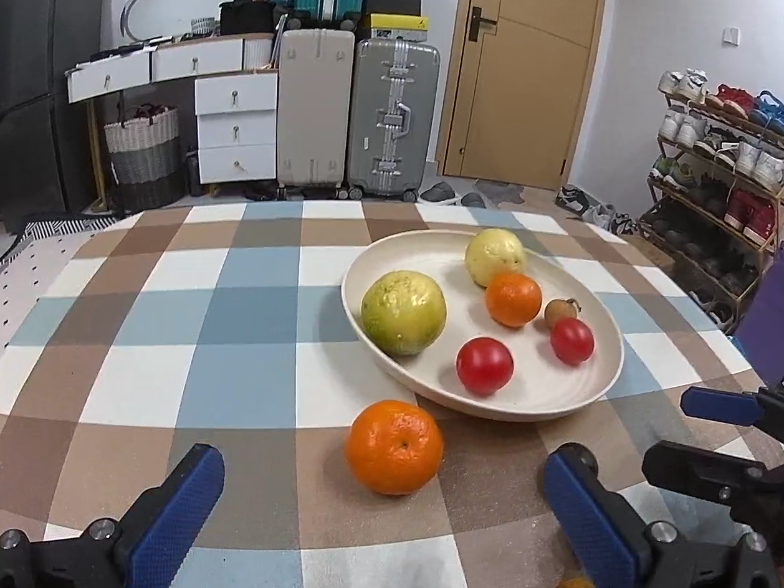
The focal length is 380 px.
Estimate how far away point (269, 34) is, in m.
1.431
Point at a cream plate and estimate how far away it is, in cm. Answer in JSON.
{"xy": [543, 388], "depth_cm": 25.2}
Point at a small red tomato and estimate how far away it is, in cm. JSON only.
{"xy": [485, 364], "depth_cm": 22.1}
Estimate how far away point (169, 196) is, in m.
1.754
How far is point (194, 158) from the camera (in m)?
1.757
